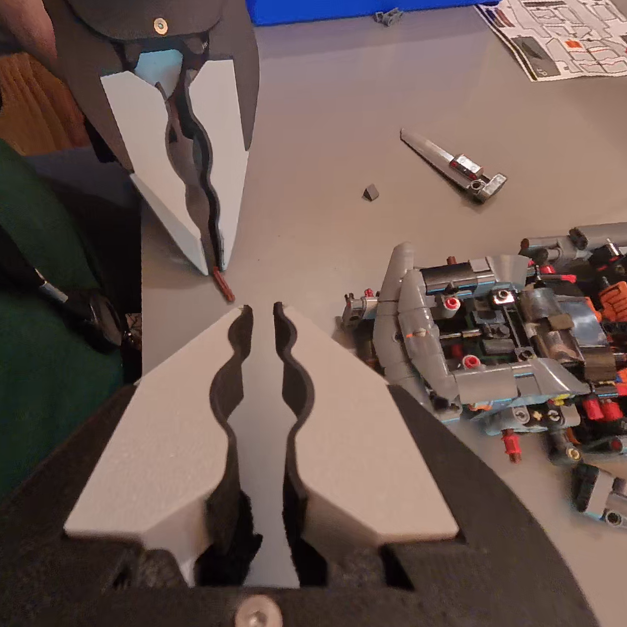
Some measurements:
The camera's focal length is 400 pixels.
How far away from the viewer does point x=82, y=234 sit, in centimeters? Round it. ~25 cm
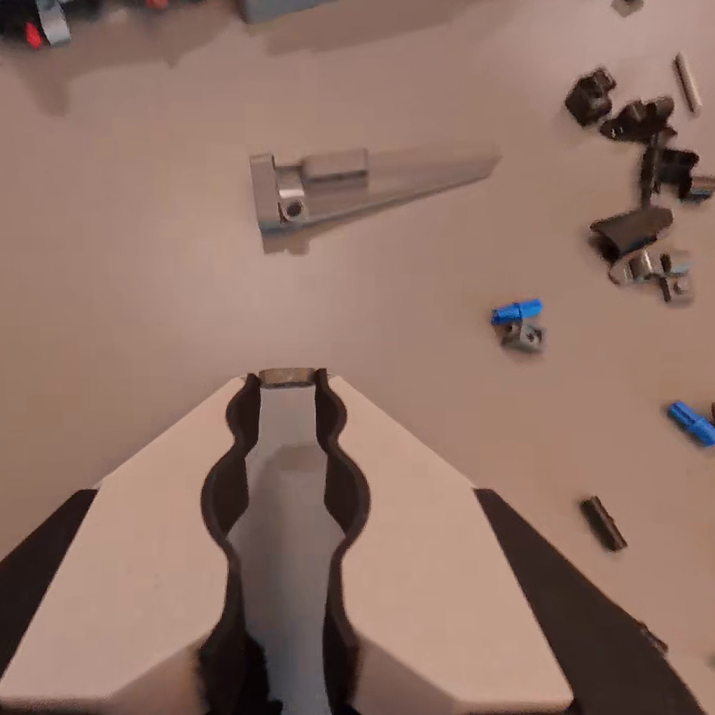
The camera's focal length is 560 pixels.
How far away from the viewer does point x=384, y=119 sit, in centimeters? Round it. ~22 cm
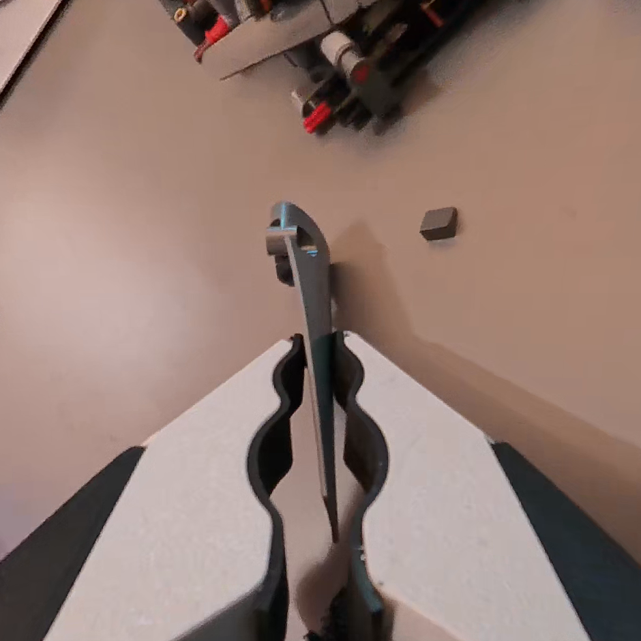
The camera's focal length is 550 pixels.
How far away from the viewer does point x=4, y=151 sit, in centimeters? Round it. ~30 cm
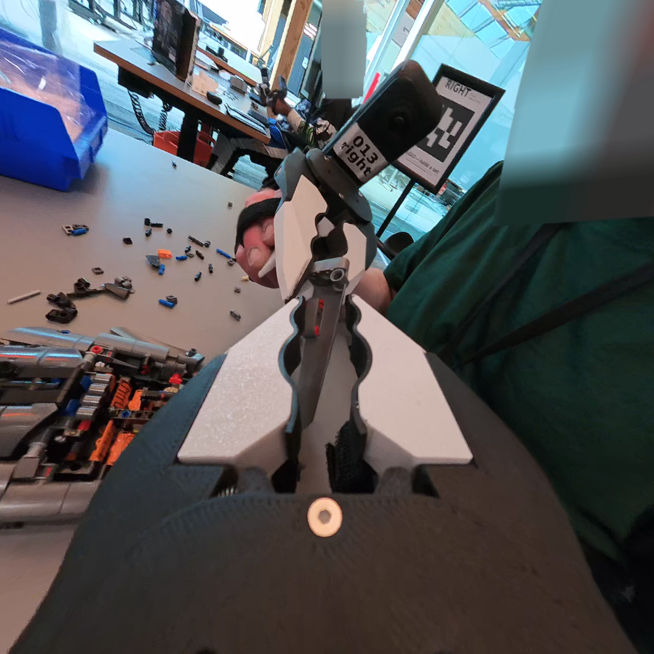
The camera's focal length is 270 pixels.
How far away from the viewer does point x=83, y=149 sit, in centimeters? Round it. ~36 cm
